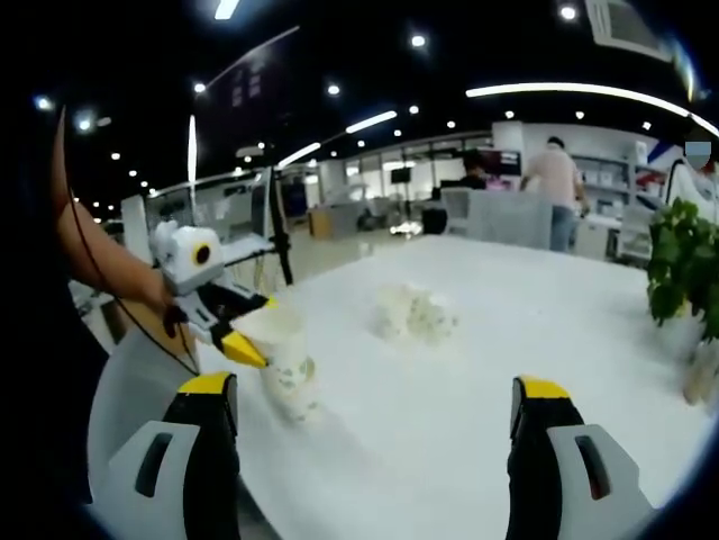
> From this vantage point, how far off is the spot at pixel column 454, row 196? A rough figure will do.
1.9 metres.
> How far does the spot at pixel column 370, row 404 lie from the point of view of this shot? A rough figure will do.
0.3 metres.
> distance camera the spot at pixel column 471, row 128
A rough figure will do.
4.5 metres.
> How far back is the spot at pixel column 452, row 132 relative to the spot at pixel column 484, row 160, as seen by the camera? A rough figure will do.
2.4 metres.
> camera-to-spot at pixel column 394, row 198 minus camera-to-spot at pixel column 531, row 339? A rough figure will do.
5.4 metres.
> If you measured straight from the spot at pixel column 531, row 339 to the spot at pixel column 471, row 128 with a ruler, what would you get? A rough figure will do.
5.8 metres.
